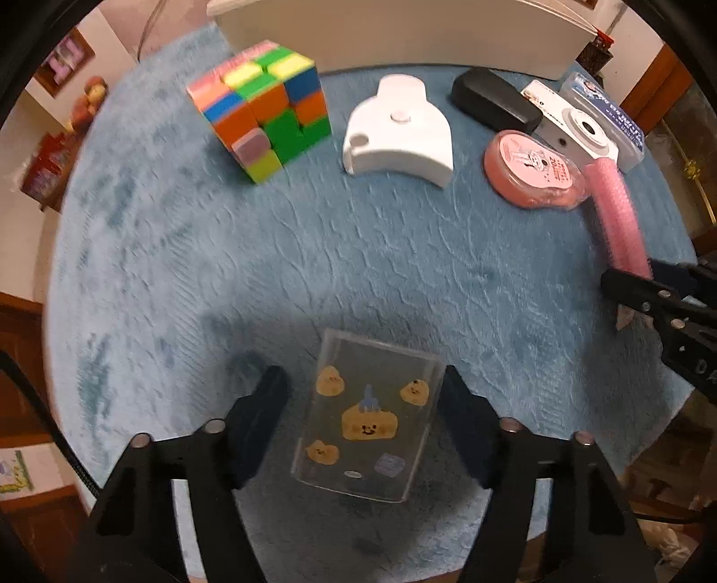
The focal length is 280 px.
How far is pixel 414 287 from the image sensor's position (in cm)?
12.2

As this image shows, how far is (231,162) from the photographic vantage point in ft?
0.458

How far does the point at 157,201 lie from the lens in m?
0.138

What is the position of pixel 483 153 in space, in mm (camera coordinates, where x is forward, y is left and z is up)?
(134, -73, 87)

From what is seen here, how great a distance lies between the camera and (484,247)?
124mm

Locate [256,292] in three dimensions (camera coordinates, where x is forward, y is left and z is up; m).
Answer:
(0.125, 0.049, 0.004)

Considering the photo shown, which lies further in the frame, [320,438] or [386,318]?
[386,318]

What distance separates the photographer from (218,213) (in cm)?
13.3

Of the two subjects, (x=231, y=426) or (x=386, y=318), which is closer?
(x=231, y=426)

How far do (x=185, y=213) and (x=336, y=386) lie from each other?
0.439 feet

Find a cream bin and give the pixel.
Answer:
(403, 35)

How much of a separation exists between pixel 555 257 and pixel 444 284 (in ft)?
0.232

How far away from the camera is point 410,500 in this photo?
10.4cm

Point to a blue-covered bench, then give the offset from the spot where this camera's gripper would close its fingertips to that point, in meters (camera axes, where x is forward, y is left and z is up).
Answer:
(381, 250), offset (-0.005, -0.010, 0.058)

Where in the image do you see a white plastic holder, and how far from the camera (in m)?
[398, 130], 0.117 m

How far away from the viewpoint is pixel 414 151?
0.377 feet

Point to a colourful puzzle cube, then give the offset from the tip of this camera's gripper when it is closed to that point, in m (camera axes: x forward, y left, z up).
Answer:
(262,107), offset (-0.036, 0.042, 0.120)

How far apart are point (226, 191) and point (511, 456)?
176mm

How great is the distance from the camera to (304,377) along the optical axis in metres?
0.117

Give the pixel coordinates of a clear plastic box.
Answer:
(368, 422)

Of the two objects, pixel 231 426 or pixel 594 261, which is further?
pixel 594 261

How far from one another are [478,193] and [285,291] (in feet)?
0.366

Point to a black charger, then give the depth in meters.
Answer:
(495,105), 0.121 meters
